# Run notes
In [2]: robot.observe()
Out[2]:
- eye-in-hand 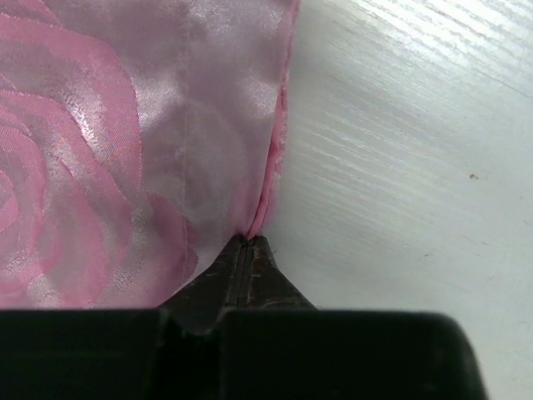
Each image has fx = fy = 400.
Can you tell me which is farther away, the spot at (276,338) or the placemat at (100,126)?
The placemat at (100,126).
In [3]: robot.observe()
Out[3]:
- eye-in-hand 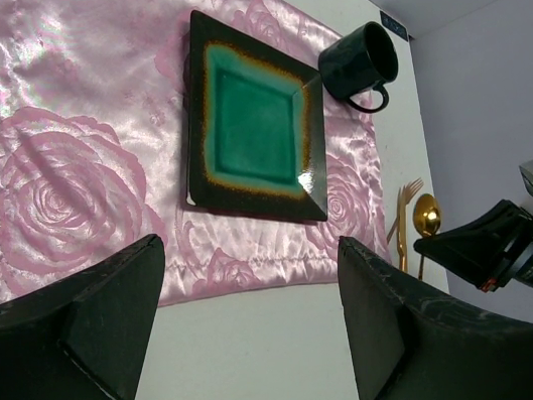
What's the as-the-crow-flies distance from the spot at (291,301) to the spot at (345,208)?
170 millimetres.
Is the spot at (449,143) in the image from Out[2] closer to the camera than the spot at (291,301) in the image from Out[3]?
Yes.
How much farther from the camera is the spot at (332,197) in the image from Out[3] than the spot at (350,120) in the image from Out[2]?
426 millimetres.
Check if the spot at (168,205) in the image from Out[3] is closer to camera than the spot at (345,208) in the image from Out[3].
Yes.
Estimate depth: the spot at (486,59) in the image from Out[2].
117 millimetres.
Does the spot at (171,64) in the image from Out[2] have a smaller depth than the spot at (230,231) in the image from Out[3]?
Yes.
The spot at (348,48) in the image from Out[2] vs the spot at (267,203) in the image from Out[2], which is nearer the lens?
The spot at (348,48) in the image from Out[2].
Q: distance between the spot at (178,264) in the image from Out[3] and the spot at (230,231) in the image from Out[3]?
72 millimetres.
